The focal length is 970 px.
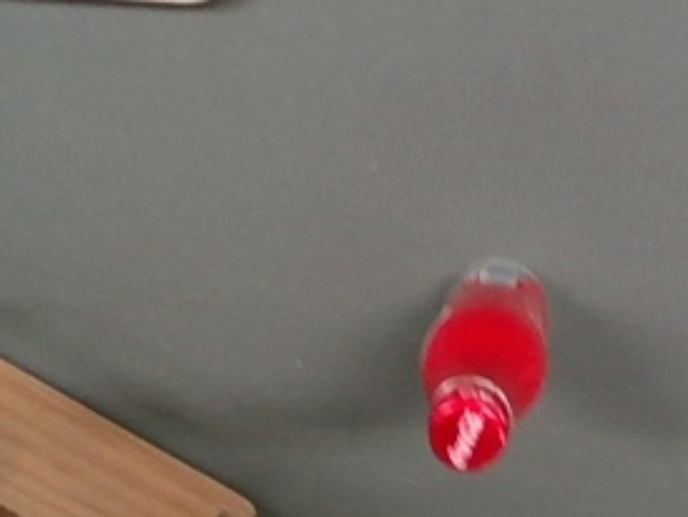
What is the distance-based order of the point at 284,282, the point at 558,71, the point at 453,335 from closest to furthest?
the point at 453,335 < the point at 558,71 < the point at 284,282

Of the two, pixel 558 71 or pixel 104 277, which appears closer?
pixel 558 71

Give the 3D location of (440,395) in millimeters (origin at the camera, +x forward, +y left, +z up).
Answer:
(354, -36, -50)

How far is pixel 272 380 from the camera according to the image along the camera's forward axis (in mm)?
532

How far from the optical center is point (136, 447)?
52.8cm

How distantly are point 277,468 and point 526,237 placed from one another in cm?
18.6

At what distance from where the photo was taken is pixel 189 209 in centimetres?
52.2

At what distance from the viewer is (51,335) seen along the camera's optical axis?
1.801 ft

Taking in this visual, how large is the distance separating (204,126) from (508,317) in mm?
199

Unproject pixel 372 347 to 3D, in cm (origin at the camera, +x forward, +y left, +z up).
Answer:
(51.8, -1.7, -4.7)

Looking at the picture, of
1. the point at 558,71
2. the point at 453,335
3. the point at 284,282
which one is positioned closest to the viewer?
the point at 453,335

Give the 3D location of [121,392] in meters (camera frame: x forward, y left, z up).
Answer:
(0.548, 0.116, -0.072)

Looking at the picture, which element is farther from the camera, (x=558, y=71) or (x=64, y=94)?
(x=64, y=94)

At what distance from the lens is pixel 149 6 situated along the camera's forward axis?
1.659 ft

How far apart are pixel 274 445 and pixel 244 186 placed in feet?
0.46

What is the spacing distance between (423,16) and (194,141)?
0.13 metres

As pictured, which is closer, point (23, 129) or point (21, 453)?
point (21, 453)

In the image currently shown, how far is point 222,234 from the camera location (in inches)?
20.52

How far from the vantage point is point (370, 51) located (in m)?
0.49

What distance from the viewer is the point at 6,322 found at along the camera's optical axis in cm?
55.2

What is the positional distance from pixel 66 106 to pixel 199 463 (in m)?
0.20

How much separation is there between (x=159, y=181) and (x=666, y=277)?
0.27m

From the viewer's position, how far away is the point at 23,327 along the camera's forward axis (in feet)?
1.81
